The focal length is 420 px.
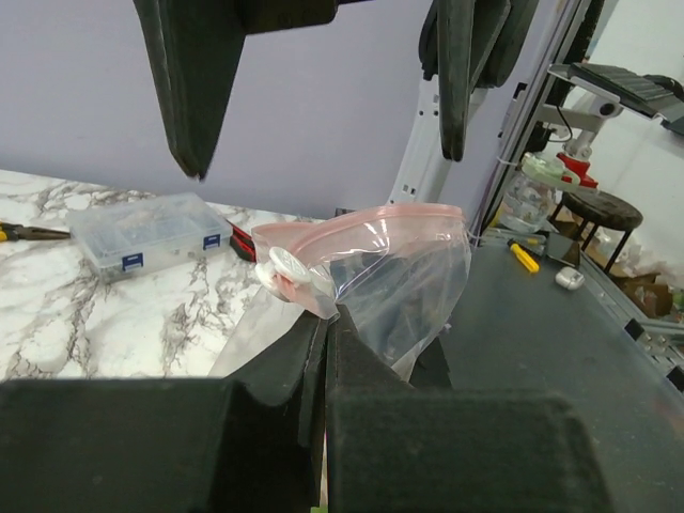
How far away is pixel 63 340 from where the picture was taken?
471mm

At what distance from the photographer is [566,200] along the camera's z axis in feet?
6.112

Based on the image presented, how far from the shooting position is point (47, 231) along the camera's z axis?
60.8cm

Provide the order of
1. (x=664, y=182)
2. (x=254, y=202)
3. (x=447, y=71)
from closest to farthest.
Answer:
1. (x=447, y=71)
2. (x=254, y=202)
3. (x=664, y=182)

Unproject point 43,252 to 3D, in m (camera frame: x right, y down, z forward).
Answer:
(-0.424, -0.012, 0.582)

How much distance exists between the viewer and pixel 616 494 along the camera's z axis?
0.459 m

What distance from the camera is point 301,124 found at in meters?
0.769

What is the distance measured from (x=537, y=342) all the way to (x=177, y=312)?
53.6cm

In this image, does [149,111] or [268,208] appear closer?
[149,111]

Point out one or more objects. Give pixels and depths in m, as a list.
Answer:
- zip-top bag [398, 280]: 0.162 m
- white slider [288, 268]: 0.121 m
- zipper [376, 214]: 0.155 m

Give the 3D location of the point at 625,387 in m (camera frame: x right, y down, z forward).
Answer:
(0.417, 0.187, 0.614)

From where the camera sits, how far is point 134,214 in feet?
2.119

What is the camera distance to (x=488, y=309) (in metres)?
0.702

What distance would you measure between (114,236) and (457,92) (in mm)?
601

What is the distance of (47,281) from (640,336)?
0.922m

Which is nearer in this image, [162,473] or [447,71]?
[162,473]

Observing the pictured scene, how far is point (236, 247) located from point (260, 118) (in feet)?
0.824

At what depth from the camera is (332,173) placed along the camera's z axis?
829mm
